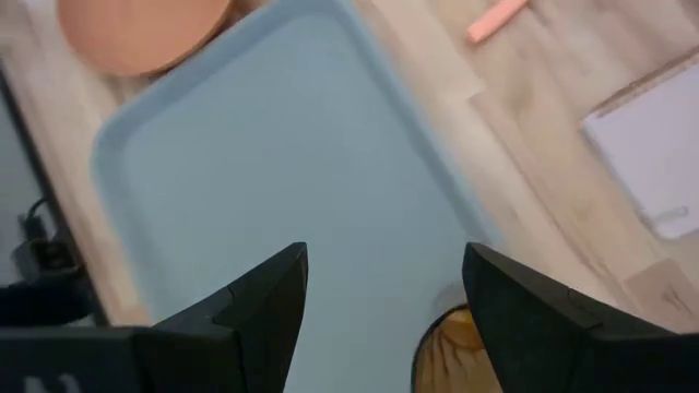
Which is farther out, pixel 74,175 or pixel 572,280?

pixel 74,175

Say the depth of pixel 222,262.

397mm

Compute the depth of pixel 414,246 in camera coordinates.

353mm

